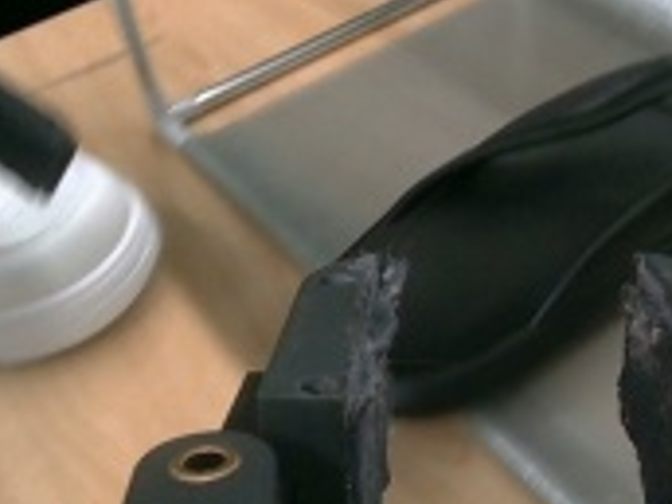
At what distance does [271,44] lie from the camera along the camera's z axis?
0.520 meters

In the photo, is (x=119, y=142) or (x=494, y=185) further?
(x=119, y=142)

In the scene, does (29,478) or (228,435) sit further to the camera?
(29,478)

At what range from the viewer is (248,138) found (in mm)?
452

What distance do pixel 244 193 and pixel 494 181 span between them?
0.128 meters

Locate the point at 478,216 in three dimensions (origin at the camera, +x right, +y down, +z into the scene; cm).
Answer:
(5.8, -1.4, 34.0)

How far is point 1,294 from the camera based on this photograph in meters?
0.343

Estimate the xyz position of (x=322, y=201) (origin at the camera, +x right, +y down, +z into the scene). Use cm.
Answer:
(-0.5, -2.4, 40.9)

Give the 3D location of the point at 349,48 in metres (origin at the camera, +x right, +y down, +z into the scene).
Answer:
(0.010, -0.117, 0.498)

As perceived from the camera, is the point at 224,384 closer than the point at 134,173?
Yes

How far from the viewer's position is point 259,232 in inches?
15.98

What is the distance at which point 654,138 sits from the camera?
1.180ft

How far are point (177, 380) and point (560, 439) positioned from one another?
0.154 m

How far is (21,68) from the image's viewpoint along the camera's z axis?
53.8 centimetres

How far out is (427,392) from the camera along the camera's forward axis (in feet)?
0.936

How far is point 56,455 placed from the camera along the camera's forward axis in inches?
13.19

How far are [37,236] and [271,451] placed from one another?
0.289 metres

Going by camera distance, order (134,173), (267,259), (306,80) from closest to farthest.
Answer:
(267,259), (134,173), (306,80)

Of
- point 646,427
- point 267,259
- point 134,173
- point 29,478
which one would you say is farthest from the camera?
point 134,173

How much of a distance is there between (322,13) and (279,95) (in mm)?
89

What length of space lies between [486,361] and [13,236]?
0.186 meters

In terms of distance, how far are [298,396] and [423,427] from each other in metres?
0.249

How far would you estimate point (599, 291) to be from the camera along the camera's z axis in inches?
11.87
